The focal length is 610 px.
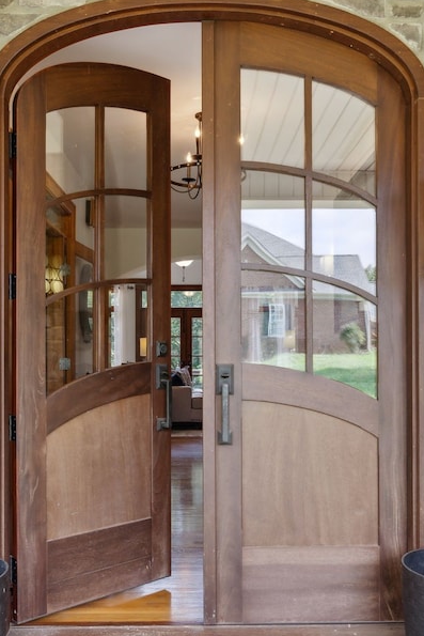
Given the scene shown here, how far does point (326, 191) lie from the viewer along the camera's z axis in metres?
2.52

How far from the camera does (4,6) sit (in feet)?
8.07

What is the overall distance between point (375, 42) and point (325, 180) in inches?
22.3

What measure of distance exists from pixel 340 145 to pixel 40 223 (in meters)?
1.28

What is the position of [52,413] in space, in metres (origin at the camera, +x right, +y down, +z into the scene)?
(-0.67, 0.40, 2.57)

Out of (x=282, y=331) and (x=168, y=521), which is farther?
(x=168, y=521)

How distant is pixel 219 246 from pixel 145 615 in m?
1.56

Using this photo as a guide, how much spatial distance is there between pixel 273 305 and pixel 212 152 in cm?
67

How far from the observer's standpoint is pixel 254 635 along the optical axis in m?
2.29

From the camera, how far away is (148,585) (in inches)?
114

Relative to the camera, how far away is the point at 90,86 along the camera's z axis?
2.83 metres

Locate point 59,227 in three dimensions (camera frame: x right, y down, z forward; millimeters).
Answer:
(-666, -393, 2690)

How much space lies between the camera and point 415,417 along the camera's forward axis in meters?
2.38

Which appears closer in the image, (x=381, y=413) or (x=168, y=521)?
(x=381, y=413)

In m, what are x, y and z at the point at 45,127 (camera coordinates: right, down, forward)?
(-0.70, -0.80, 2.63)

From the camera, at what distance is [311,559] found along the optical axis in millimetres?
2425

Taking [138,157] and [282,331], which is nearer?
[282,331]

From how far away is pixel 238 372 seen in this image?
2.46m

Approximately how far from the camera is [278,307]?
98.3 inches

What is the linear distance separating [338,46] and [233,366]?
1391mm

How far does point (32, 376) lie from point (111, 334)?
47 cm
